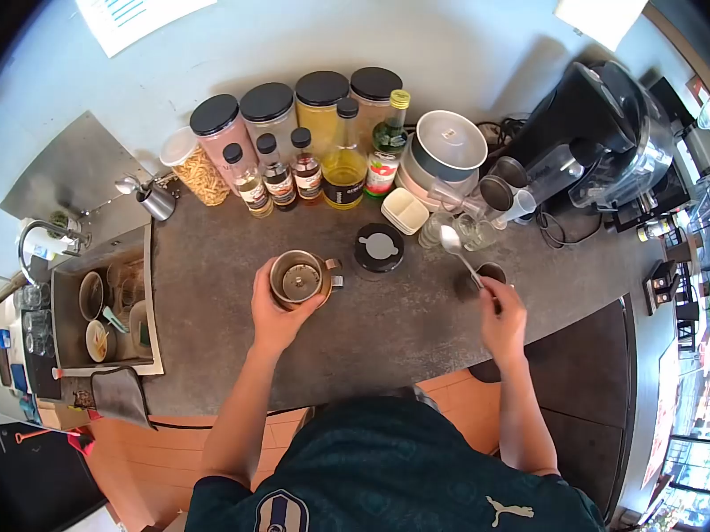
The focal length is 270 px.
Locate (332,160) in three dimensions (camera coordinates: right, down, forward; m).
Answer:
(-0.040, -0.183, 0.449)

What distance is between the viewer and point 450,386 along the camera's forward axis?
1313mm

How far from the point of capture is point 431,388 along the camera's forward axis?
4.258 ft

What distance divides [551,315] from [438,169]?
0.466 meters

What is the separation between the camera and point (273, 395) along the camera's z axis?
19.03 inches

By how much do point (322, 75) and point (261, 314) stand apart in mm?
405

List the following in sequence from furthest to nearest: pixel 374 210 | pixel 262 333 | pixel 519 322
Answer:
pixel 374 210, pixel 262 333, pixel 519 322

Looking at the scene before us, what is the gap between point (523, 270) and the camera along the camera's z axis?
1.881 ft

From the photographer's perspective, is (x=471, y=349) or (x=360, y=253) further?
(x=471, y=349)

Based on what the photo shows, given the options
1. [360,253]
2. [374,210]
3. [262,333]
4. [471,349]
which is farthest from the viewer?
[374,210]

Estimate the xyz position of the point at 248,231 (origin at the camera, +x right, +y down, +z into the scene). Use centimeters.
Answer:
(-23.2, -7.6, 56.3)

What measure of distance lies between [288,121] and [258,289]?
11.05 inches

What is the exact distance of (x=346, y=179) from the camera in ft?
1.850

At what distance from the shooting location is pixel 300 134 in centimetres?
37.8

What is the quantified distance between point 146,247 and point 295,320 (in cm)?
46.1

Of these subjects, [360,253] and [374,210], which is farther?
[374,210]

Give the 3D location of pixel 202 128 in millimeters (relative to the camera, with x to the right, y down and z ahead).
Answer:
(-251, -227, 354)

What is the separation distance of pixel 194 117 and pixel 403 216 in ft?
1.451

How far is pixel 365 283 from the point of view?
0.550 m

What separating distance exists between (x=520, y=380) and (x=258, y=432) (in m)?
0.405

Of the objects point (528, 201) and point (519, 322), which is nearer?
point (519, 322)

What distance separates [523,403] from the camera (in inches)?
12.18

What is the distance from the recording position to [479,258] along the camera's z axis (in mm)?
553
